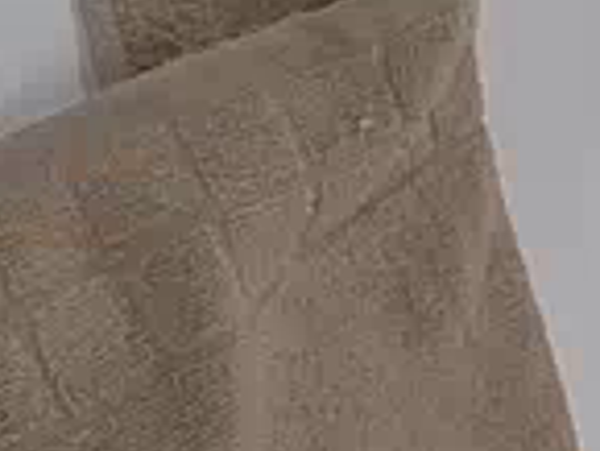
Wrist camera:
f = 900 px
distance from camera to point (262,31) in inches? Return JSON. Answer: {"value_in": 10.9}
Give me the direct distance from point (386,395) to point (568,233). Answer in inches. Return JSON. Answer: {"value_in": 4.6}
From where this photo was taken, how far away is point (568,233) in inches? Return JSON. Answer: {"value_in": 14.4}
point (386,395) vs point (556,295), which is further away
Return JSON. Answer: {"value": "point (556,295)"}
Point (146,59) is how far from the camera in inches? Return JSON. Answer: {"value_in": 10.4}
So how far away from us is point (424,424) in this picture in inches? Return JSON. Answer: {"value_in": 12.1}
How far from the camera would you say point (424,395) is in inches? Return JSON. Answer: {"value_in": 12.2}
